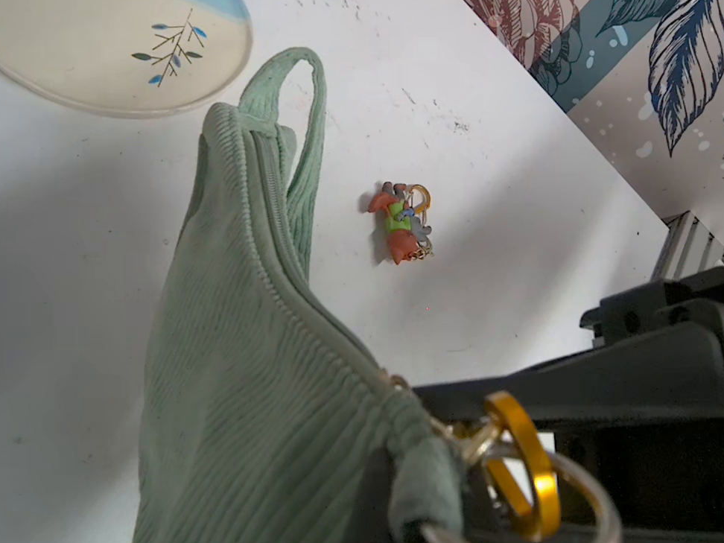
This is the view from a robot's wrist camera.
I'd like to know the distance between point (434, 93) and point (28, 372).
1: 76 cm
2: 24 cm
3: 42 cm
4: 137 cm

3

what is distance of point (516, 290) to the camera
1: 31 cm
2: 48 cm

2

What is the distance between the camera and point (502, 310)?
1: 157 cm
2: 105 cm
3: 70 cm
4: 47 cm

4

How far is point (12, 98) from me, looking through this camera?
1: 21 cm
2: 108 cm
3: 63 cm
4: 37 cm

4

